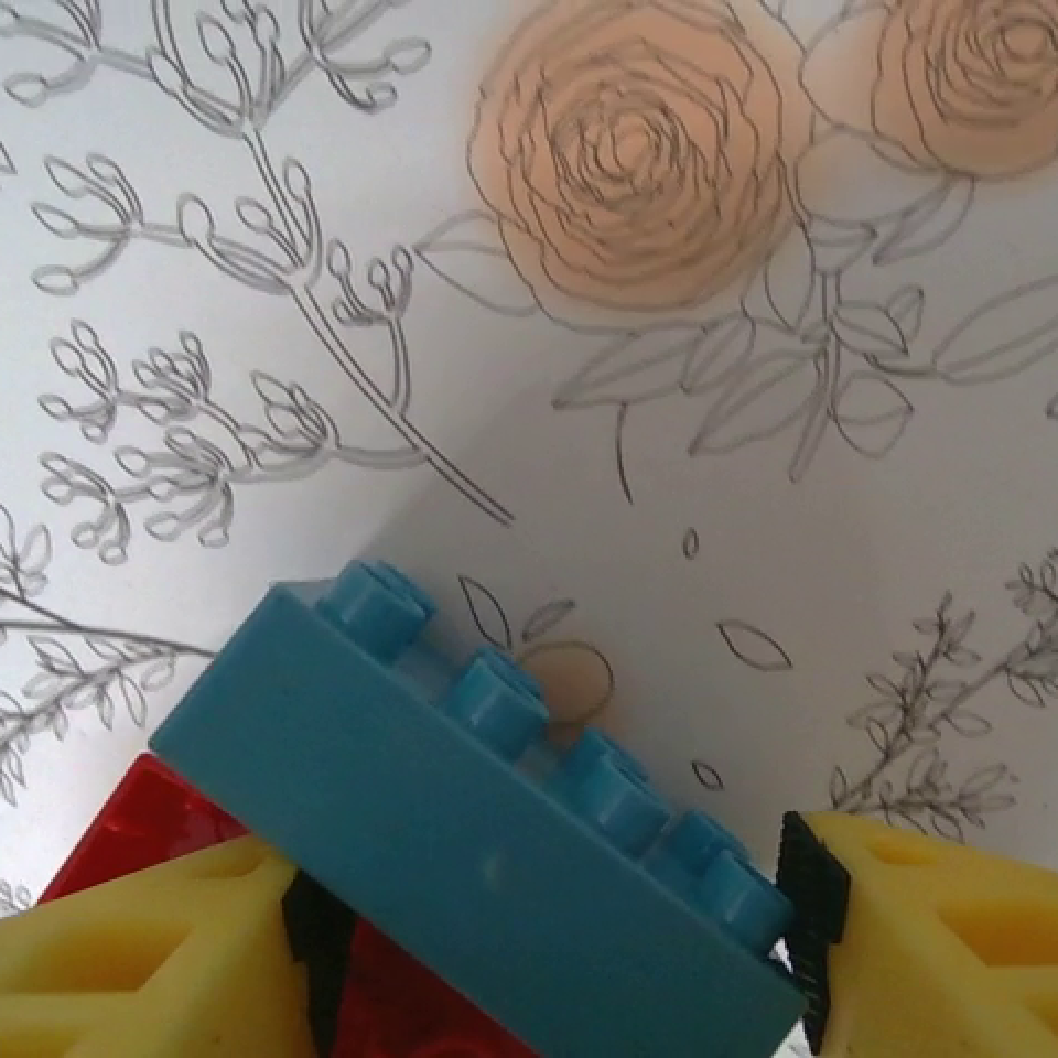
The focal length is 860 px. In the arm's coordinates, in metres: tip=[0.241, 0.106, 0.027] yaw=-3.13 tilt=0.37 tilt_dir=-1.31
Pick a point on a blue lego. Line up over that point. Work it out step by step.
Blue lego: at (483, 816)
Where the gripper would land: (566, 856)
Gap right in the picture ~ -0.006 m
Gap up in the picture ~ 0.011 m
Picture right, in the arm's axes = (cos(yaw), sin(yaw)) = (cos(-3.13), sin(-3.13)) = (-1.000, -0.012)
Picture up, in the arm's axes = (-sin(yaw), cos(yaw)) = (0.012, -1.000)
Move = gap right * picture right + gap up * picture up = -0.006 * (-1.000, -0.012) + 0.011 * (0.012, -1.000) = (0.006, -0.011) m
New position = tip + move = (0.241, 0.106) + (0.006, -0.011) = (0.247, 0.095) m
Distance to move = sqrt(0.006**2 + (-0.011)**2) = 0.013 m
Lined up before the move (within 0.02 m)? 0.013 < 0.02, so yes
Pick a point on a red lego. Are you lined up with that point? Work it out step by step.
Red lego: at (144, 836)
Where the gripper would land: (566, 856)
Gap right in the picture ~ -0.051 m
Gap up in the picture ~ -0.001 m
Picture right, in the arm's axes = (cos(yaw), sin(yaw)) = (cos(-3.13), sin(-3.13)) = (-1.000, -0.012)
Picture up, in the arm's axes = (-sin(yaw), cos(yaw)) = (0.012, -1.000)
Move = gap right * picture right + gap up * picture up = -0.051 * (-1.000, -0.012) + (-0.001) * (0.012, -1.000) = (0.051, 0.002) m
New position = tip + move = (0.241, 0.106) + (0.051, 0.002) = (0.292, 0.108) m
Distance to move = sqrt(0.051**2 + 0.002**2) = 0.051 m
Lined up (within 0.02 m)? 0.051 >= 0.02, so no
